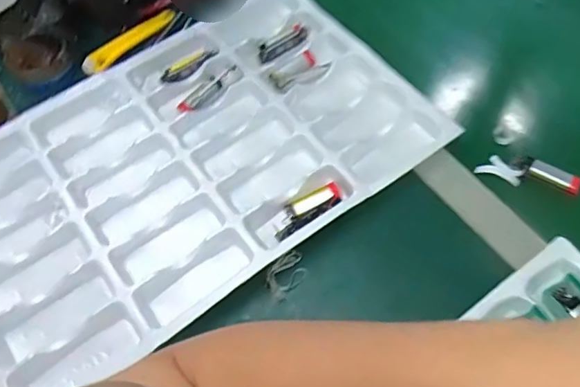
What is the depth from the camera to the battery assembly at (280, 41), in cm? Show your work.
Edge pixels: (258, 57), (307, 28)
Actual span parallel to the image plane ≈ 6.6 cm
Span in the image = sqrt((307 - 258)^2 + (57 - 28)^2) = 57 px
Focal length ≈ 500 px
Distance from the camera = focal length * actual span / span in the image = 500 * 6.6 / 57 = 57.9 cm
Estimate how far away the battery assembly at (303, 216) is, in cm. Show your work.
Edge pixels: (259, 238), (339, 187)
Actual span parallel to the image plane ≈ 8.9 cm
Span in the image = sqrt((339 - 259)^2 + (238 - 187)^2) = 95 px
Distance from the camera = focal length * actual span / span in the image = 500 * 8.9 / 95 = 46.8 cm
